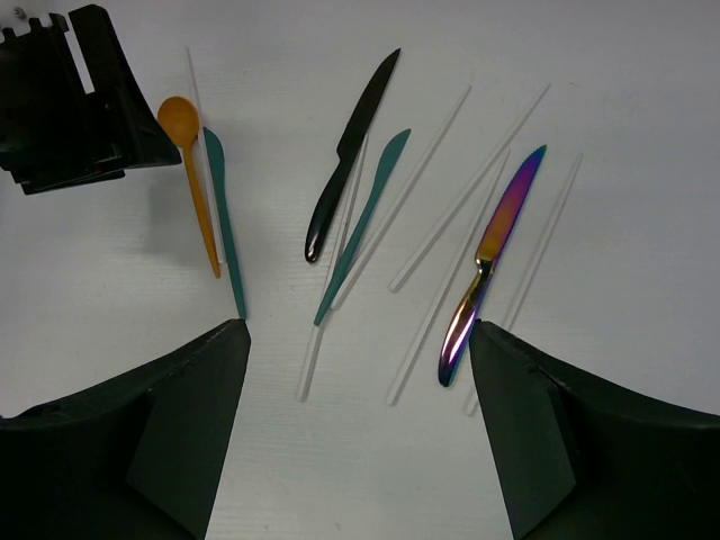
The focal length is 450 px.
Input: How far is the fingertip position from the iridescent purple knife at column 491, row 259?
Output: 227 mm
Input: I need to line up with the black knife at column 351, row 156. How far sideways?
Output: left: 6 mm
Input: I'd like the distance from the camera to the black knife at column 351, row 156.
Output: 384 mm
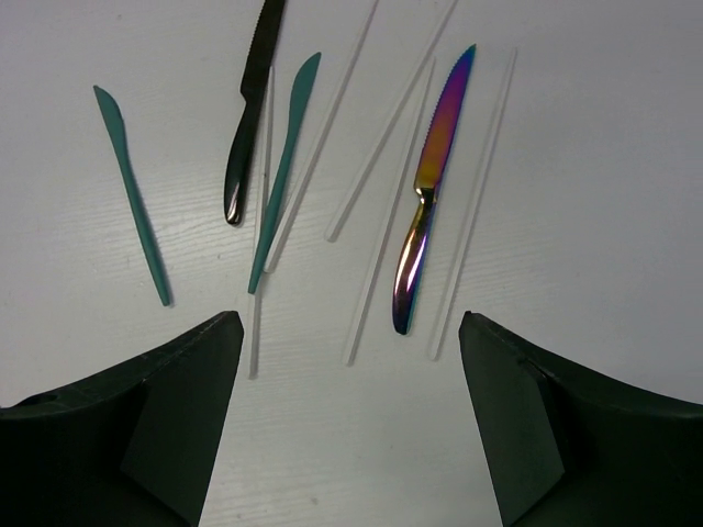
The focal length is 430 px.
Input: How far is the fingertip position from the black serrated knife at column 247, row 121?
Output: 226 mm
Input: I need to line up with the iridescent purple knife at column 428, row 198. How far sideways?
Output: right: 55 mm
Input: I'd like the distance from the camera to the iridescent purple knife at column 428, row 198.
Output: 301 mm
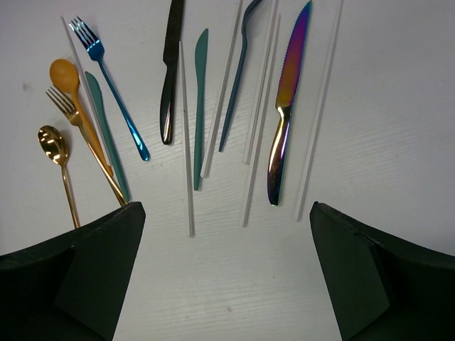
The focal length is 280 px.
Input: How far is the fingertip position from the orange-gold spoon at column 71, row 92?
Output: 330 mm
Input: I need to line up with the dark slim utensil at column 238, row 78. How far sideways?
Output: right: 13 mm
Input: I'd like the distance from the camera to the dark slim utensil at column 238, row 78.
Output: 308 mm
